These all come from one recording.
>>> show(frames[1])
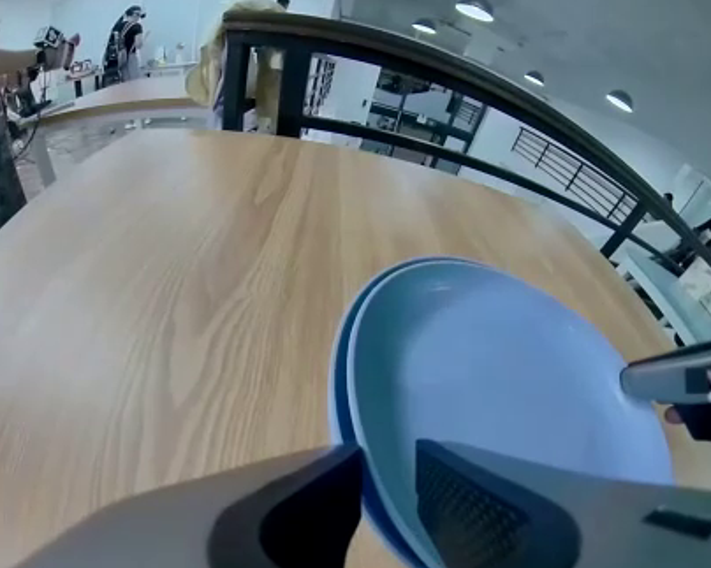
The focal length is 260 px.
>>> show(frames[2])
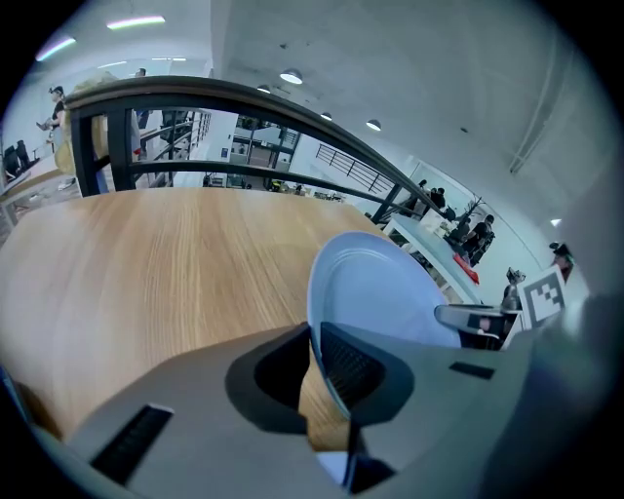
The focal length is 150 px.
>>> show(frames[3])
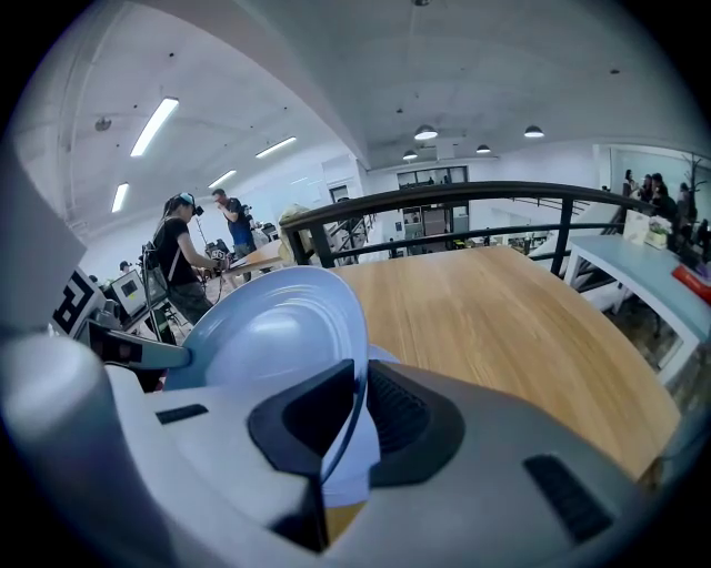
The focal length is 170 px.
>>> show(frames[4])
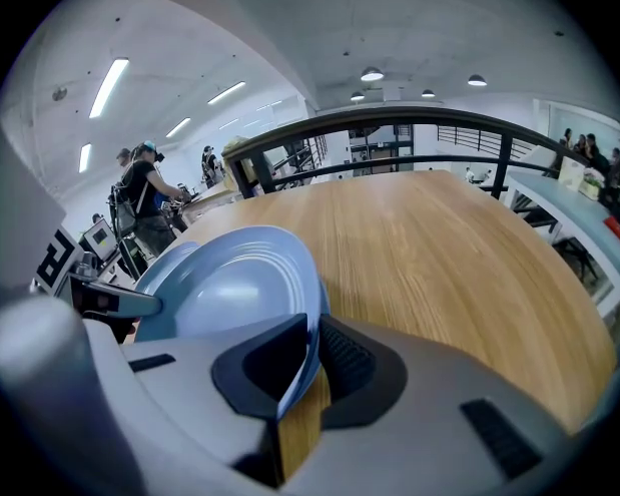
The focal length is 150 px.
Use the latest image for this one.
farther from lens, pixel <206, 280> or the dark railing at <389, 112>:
The dark railing at <389, 112>
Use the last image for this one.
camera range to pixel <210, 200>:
1158 mm
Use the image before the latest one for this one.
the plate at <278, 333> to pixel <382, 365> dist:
126 mm
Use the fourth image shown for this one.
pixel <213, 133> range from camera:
3723 mm
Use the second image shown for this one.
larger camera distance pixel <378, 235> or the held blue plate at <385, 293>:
Pixel <378, 235>
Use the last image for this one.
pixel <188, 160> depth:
4194 mm
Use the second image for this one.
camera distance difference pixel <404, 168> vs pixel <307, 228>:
4047 mm
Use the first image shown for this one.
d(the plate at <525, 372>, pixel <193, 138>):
644 mm
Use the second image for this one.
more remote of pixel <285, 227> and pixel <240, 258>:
Pixel <285, 227>
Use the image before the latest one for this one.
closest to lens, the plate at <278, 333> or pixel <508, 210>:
The plate at <278, 333>
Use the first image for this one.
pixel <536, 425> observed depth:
137 mm
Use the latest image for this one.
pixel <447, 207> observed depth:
266 mm
